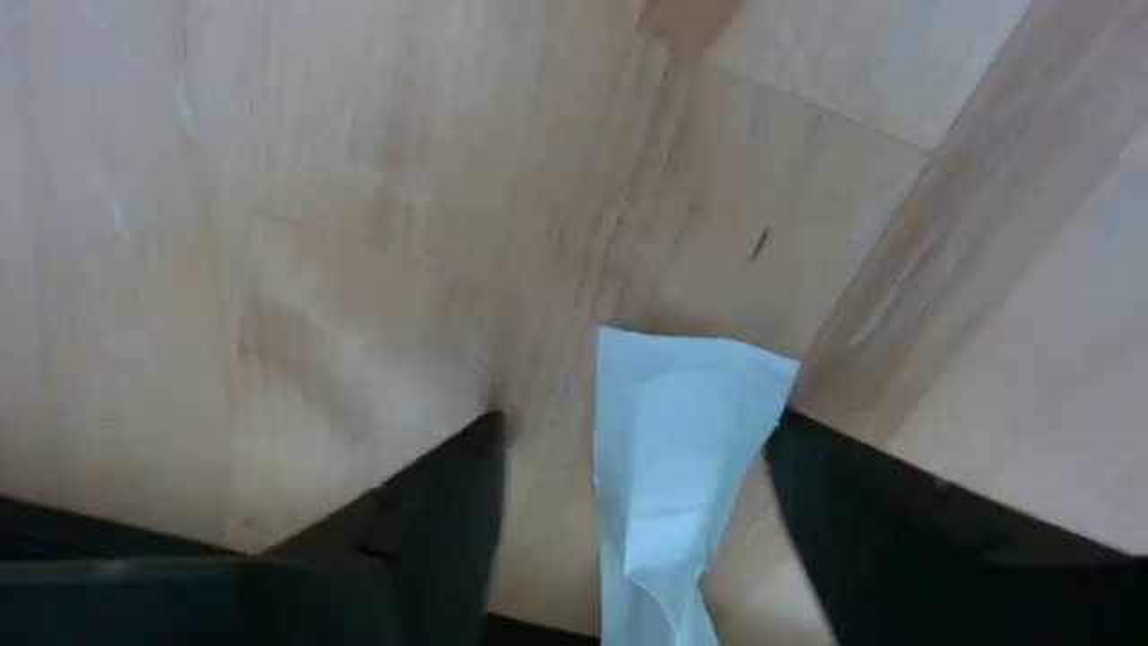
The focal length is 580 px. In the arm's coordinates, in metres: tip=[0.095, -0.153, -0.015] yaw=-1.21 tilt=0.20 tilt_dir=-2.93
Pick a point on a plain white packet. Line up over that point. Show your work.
Plain white packet: at (691, 392)
Spot straight below the gripper: (632, 430)
Error right in the picture ≈ 0.009 m
Error up in the picture ≈ 0.016 m
Picture right, in the arm's axes = (cos(yaw), sin(yaw)) = (cos(-1.21), sin(-1.21)) = (0.353, -0.936)
Picture up, in the arm's axes = (-sin(yaw), cos(yaw)) = (0.936, 0.353)
Move = error right · picture right + error up · picture up = 0.009 · (0.353, -0.936) + 0.016 · (0.936, 0.353) = (0.018, -0.003) m
Goal = tip + move = (0.095, -0.153) + (0.018, -0.003) = (0.113, -0.156) m
Length of the move = √(0.018² + (-0.003)²) = 0.018 m
Lined up before moving (within 0.02 m)? 0.018 < 0.02, so yes
